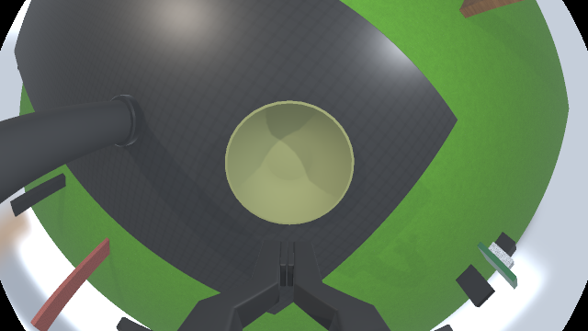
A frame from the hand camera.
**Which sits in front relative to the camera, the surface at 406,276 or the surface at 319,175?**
the surface at 319,175

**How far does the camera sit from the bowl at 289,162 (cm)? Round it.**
28 cm

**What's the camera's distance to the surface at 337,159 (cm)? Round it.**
25 cm

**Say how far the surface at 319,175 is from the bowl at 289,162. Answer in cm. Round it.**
5 cm

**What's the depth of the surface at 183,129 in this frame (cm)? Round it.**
26 cm

